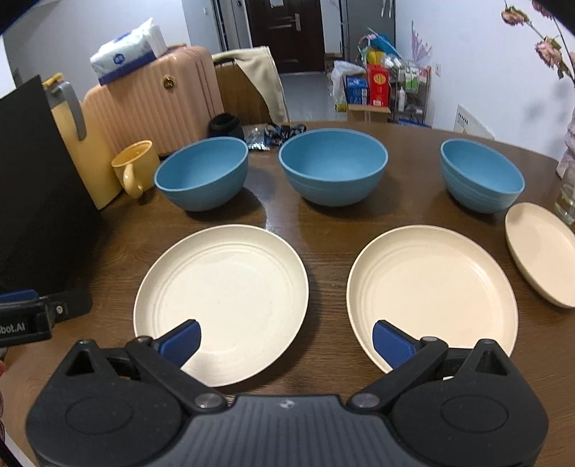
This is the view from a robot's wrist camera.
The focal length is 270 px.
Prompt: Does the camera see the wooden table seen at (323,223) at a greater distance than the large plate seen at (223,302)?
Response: Yep.

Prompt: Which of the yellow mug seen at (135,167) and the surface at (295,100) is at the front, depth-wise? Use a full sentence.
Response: Depth-wise, of the yellow mug seen at (135,167) and the surface at (295,100), the nearer is the yellow mug seen at (135,167).

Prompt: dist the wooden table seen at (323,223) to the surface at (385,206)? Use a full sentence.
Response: The real-world distance between the wooden table seen at (323,223) and the surface at (385,206) is approximately 0.097 m.

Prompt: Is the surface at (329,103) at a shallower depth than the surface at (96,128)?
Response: Nope.

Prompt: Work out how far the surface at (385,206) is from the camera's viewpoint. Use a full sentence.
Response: From the lens, the surface at (385,206) is about 0.367 m away.

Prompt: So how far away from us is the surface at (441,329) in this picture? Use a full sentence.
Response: The camera is separated from the surface at (441,329) by 0.238 m.

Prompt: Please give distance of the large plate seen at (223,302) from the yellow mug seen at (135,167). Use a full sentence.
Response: A string stretched from the large plate seen at (223,302) to the yellow mug seen at (135,167) would measure 0.338 m.

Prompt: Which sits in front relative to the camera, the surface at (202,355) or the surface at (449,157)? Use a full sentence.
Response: The nearer to the camera, of the surface at (202,355) and the surface at (449,157), is the surface at (202,355).

